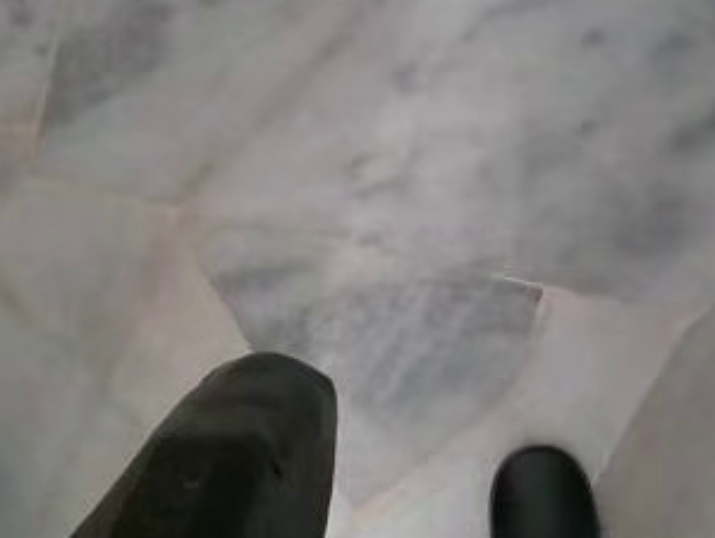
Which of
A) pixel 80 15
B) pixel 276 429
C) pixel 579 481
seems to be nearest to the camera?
pixel 276 429

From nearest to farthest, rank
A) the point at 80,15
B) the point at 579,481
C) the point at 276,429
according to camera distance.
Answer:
the point at 276,429 < the point at 579,481 < the point at 80,15

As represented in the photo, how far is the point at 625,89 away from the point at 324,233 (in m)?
0.221

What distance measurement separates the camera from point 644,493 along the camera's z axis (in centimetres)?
60.1

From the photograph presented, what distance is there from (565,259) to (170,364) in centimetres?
27.2

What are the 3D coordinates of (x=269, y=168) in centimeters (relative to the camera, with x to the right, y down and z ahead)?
(-5.7, -6.5, 66.6)

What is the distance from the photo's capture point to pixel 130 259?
0.679 meters

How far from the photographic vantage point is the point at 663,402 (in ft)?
1.982

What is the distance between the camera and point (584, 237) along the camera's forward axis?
0.623 m

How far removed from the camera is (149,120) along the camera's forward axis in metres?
0.684

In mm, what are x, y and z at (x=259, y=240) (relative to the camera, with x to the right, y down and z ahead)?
(-63, -18, 663)

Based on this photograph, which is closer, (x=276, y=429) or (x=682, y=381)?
(x=276, y=429)

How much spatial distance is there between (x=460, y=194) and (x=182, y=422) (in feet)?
1.867

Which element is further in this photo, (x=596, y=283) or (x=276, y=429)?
(x=596, y=283)

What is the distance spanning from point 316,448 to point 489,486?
21.61 inches

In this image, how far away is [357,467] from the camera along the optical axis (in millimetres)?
636

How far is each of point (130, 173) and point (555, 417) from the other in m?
0.328

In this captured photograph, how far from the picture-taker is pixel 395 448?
63.3cm

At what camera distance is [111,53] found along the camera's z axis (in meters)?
0.694

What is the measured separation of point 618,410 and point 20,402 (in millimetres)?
401

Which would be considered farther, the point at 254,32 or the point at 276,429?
the point at 254,32

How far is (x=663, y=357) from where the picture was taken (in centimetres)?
60.7

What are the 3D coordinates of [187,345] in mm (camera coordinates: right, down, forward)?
(-111, 53, 666)
